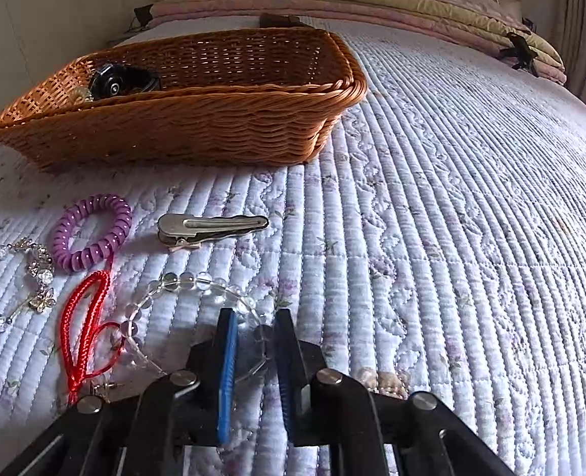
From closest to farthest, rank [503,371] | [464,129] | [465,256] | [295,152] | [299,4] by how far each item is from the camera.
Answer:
[503,371]
[465,256]
[295,152]
[464,129]
[299,4]

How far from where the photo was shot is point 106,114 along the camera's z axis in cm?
13.4

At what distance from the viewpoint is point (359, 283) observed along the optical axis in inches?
5.51

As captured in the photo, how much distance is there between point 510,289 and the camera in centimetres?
14.0

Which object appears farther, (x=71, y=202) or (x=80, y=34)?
(x=80, y=34)

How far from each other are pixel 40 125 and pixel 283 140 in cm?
15.3

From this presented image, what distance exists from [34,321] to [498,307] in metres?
0.235

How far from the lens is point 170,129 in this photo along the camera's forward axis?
0.521 feet

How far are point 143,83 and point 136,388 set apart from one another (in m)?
0.228

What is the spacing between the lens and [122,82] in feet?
0.702

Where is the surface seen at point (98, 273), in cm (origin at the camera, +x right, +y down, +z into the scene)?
(-9.3, 1.7, 12.9)

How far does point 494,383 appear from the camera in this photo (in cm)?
10.5

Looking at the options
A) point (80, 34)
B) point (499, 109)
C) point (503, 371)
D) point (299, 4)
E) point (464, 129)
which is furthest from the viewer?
point (80, 34)

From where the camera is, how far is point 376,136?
0.777 feet

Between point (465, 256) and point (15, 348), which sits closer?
point (15, 348)

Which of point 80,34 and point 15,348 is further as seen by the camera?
point 80,34

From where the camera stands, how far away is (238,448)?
8.9cm

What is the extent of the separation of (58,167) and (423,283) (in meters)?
0.267

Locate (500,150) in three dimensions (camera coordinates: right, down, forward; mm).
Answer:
(211, -86, 252)

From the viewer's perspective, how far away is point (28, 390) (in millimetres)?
87

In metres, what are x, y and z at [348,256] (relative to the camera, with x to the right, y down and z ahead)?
(0.027, 0.009, 0.151)

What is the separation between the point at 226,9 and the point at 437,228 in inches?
42.49

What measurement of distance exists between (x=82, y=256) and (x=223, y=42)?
24.4 centimetres
